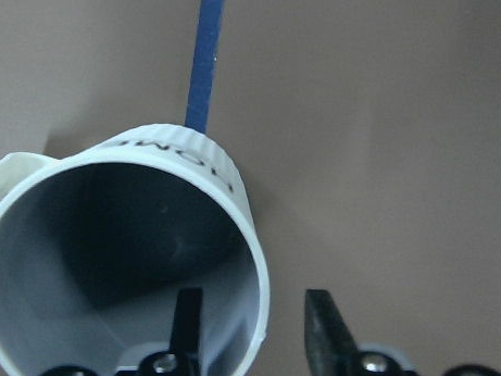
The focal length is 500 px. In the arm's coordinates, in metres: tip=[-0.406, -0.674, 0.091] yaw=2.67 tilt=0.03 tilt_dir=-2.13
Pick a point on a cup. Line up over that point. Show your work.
Cup: pixel (72, 301)
Where the gripper would land: (252, 321)
Gap right in the image ≈ -0.063 m
Gap up in the image ≈ -0.001 m
Image right, in the arm's axes = (cos(yaw), sin(yaw)) = (cos(2.67), sin(2.67)) = (-0.891, 0.454)
Image up, in the arm's axes = (-sin(yaw), cos(yaw)) = (-0.454, -0.891)
Move = gap right × image right + gap up × image up = -0.063 × (-0.891, 0.454) + (-0.001) × (-0.454, -0.891) = (0.057, -0.028) m
New position = tip + move = (-0.406, -0.674) + (0.057, -0.028) = (-0.349, -0.702) m
Distance to move = √(0.057² + (-0.028)²) = 0.064 m
Lined up to begin with (within 0.02 m)? 0.064 ≥ 0.02, so no
